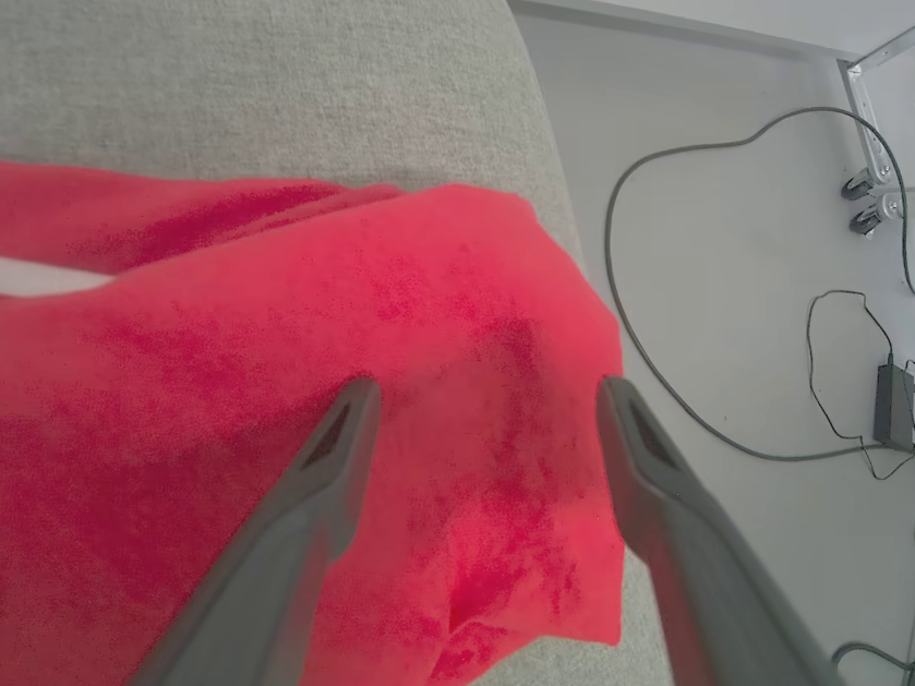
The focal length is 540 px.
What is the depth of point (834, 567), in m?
0.614
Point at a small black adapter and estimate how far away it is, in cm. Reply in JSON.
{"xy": [894, 433], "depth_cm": 68.3}
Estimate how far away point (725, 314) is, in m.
0.612
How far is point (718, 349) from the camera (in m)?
0.598
